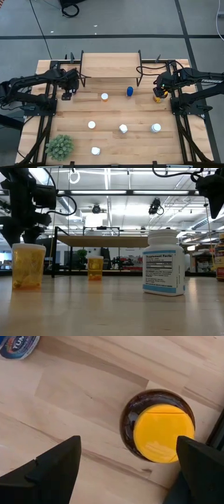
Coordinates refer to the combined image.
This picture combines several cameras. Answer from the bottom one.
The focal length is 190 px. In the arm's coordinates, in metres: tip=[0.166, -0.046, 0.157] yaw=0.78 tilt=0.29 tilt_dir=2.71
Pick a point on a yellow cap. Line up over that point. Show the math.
Yellow cap: pixel (163, 432)
Going straight down, the gripper lands at: (132, 429)
Error right in the image ~ 0.025 m
Error up in the image ~ -0.002 m
Image right, in the arm's axes = (cos(yaw), sin(yaw)) = (cos(0.78), sin(0.78)) = (0.711, 0.703)
Image up, in the arm's axes = (-sin(yaw), cos(yaw)) = (-0.703, 0.711)
Move = error right * image right + error up * image up = 0.025 * (0.711, 0.703) + (-0.002) * (-0.703, 0.711) = (0.019, 0.016) m
New position = tip + move = (0.166, -0.046) + (0.019, 0.016) = (0.185, -0.030) m
Length of the move = sqrt(0.019**2 + 0.016**2) = 0.025 m
Lined up to begin with (within 0.02 m)? 0.025 >= 0.02, so no
